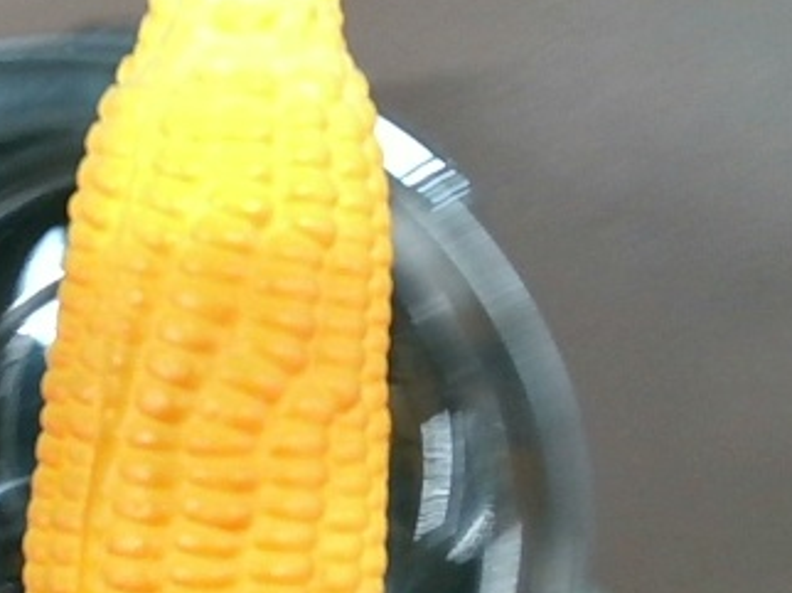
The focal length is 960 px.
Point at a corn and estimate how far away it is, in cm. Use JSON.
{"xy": [207, 493], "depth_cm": 12.0}
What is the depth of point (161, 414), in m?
0.120
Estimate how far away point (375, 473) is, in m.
0.128
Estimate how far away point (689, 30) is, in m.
0.320
